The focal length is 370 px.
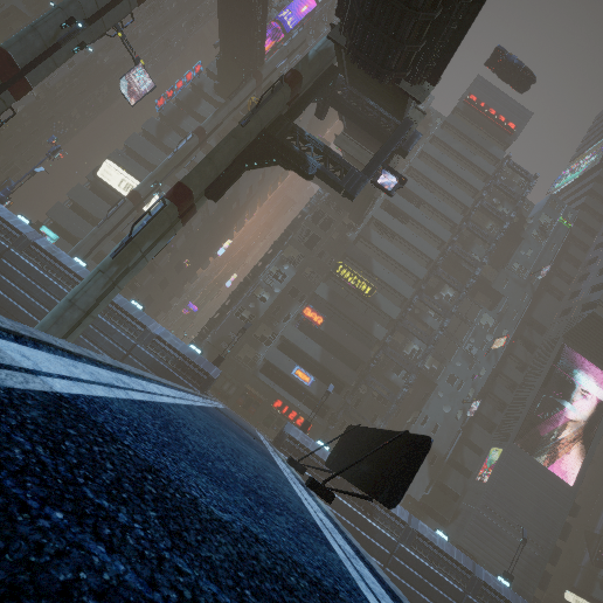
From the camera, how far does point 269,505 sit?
3.77 m

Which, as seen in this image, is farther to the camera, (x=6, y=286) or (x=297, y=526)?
(x=6, y=286)

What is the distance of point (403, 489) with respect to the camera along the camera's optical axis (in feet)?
28.8

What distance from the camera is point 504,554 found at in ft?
124

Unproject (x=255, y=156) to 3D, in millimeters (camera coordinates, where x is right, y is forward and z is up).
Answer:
(-2406, 19747, 7478)

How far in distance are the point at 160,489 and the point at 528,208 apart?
216 ft

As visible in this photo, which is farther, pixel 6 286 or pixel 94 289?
pixel 6 286

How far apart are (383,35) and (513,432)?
4141 centimetres

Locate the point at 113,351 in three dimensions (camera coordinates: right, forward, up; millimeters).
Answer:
(-13708, 26963, -3679)

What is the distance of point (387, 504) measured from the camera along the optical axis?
29.4ft

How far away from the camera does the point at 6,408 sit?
160 cm

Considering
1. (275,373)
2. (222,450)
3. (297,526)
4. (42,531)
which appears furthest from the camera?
(275,373)

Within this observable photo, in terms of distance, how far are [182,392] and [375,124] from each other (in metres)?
20.8

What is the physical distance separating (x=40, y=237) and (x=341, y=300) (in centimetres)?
2802

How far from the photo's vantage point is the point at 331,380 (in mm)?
38849

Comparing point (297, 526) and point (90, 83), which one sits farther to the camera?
point (90, 83)

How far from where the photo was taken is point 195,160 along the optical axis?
45.4 meters

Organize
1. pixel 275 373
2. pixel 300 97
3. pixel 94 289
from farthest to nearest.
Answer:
1. pixel 275 373
2. pixel 300 97
3. pixel 94 289

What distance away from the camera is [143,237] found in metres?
16.7

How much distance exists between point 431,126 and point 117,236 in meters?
44.0

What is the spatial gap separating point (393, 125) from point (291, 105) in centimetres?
761

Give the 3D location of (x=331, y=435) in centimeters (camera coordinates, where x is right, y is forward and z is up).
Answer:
(320, 3984, -1457)

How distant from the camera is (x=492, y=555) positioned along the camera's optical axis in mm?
37505
